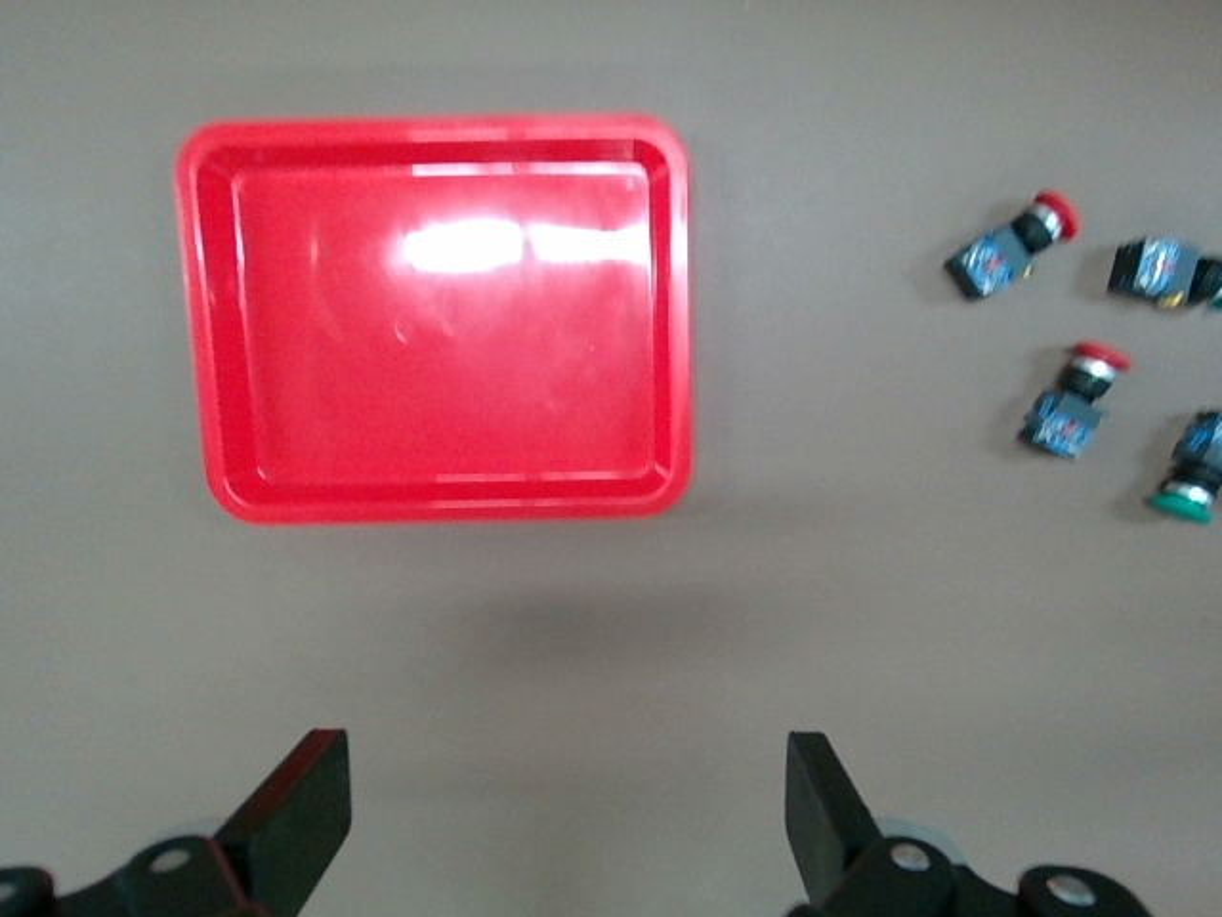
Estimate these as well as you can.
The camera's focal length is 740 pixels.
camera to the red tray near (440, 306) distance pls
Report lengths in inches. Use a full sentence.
The range from the camera to the red tray near (440, 306) is 20.1 inches.
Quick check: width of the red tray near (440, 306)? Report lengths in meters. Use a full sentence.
In reality, the red tray near (440, 306) is 0.328 meters wide.
